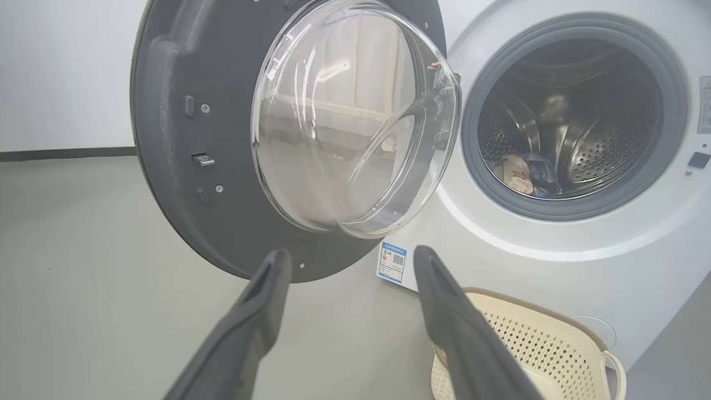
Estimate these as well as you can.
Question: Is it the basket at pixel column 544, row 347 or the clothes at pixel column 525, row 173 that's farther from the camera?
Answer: clothes

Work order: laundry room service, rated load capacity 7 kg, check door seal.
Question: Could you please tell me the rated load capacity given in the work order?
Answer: The rated load capacity given is 7 kg.

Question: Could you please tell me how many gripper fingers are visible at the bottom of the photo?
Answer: Two gripper fingers

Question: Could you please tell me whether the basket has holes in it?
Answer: Yes, the basket has many small holes in it.

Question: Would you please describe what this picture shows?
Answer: The picture shows a white front-loading washing machine with its round door open and some laundry inside, with a cream basket beside it on a grey floor.

